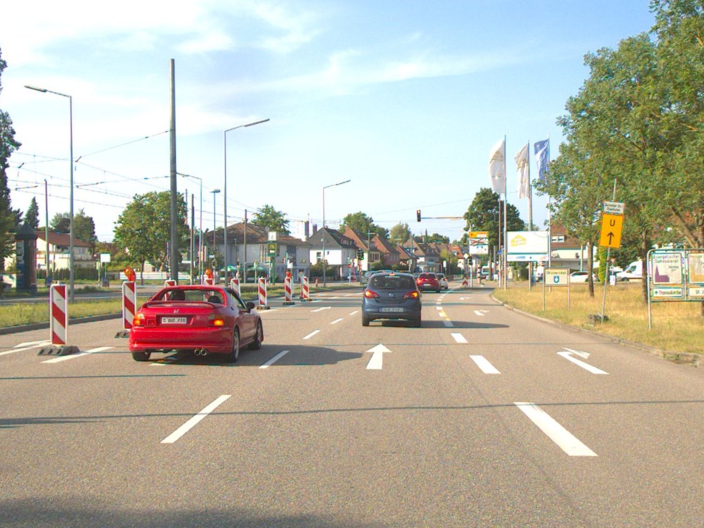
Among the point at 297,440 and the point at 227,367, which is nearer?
the point at 297,440

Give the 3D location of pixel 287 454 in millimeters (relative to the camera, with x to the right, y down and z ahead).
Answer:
(-549, 1542, 7452)

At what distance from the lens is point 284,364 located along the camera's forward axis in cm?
1435

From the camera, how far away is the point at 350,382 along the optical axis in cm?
1215

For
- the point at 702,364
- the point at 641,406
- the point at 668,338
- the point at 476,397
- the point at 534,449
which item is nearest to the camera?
the point at 534,449

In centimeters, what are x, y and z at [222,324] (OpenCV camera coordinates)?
(-200, 89, 1364)

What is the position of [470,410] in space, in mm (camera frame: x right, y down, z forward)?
(1335, 1573, 9775)

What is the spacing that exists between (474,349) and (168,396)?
27.7 feet

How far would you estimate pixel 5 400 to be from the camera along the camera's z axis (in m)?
10.3

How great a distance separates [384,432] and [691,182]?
650 inches

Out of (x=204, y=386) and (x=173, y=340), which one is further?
(x=173, y=340)

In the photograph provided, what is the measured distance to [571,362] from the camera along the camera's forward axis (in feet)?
49.8

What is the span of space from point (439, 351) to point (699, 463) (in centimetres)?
1021

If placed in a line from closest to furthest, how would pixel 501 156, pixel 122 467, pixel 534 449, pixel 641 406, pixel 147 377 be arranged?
pixel 122 467 → pixel 534 449 → pixel 641 406 → pixel 147 377 → pixel 501 156

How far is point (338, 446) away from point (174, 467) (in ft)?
5.11

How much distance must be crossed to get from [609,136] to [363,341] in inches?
594

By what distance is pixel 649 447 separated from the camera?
7666 millimetres

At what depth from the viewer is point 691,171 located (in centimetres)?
2269

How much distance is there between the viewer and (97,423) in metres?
8.87

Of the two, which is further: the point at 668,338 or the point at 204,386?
the point at 668,338

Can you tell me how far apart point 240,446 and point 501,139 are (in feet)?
194

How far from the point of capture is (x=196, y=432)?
8222mm

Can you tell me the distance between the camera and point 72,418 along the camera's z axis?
29.6ft
